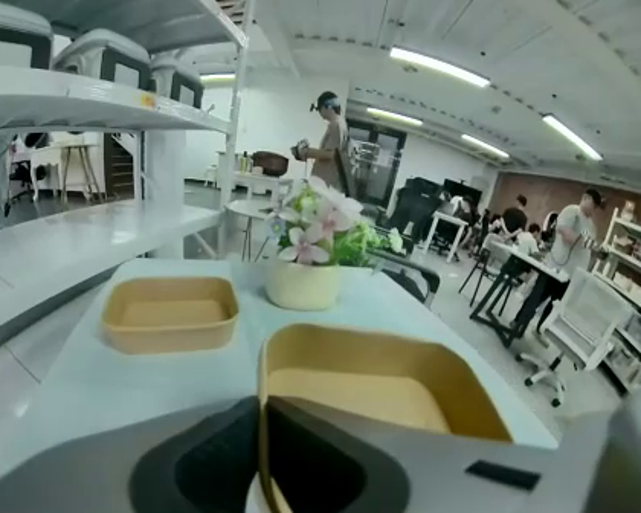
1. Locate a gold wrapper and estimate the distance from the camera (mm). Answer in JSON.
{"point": null, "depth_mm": null}
